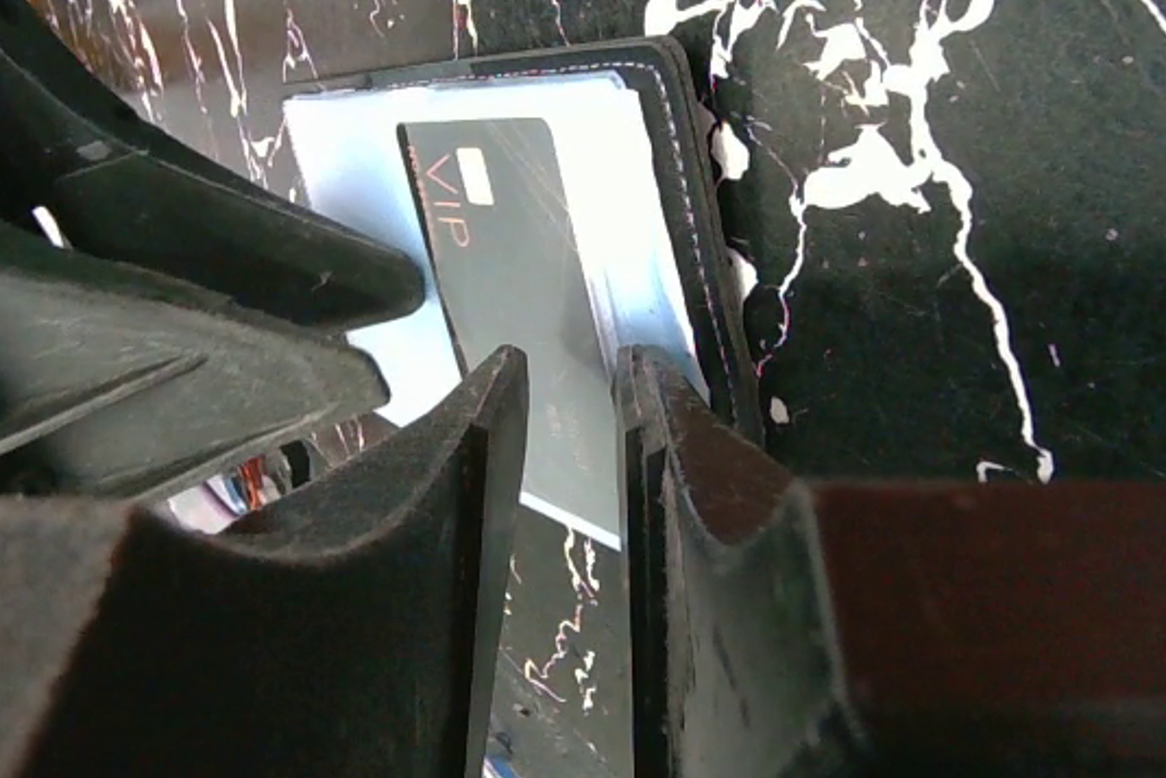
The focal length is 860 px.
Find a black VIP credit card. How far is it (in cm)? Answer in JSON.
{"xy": [489, 181], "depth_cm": 16.2}
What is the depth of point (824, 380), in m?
0.131
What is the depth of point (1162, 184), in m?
0.088
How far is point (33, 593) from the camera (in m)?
0.031
